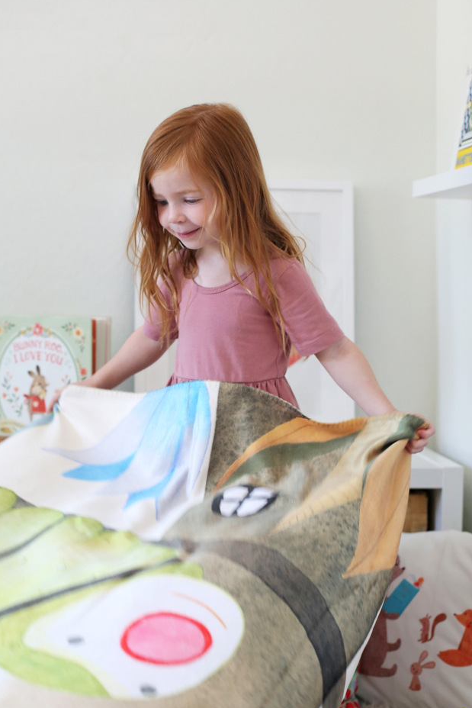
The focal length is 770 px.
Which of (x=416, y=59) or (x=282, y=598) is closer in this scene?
(x=282, y=598)

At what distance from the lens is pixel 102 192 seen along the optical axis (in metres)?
1.83

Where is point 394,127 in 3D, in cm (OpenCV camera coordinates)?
(39, -56, 190)

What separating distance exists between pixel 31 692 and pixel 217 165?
0.84m

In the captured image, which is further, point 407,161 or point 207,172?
point 407,161

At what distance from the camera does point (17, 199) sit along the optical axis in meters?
1.81

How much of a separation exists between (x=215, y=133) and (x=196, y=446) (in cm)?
51

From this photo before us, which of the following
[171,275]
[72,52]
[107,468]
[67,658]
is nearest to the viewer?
[67,658]

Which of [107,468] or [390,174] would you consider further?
[390,174]

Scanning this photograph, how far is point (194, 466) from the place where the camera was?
1048 mm

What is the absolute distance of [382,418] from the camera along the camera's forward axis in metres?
1.10

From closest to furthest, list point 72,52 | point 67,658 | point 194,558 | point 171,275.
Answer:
1. point 67,658
2. point 194,558
3. point 171,275
4. point 72,52

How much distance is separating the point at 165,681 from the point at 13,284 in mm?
1322

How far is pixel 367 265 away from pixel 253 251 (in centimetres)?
72

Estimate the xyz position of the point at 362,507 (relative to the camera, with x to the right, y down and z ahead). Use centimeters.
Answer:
(16, 20, 99)

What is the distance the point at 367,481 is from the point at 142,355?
0.62 m

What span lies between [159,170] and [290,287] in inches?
11.3

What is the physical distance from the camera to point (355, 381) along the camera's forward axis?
128 cm

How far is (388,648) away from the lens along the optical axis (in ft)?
4.74

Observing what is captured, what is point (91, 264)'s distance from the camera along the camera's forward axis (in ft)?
6.04

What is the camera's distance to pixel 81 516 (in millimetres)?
1001

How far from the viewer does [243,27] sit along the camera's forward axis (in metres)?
1.84

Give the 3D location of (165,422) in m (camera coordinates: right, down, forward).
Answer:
(-0.10, 0.10, 1.12)
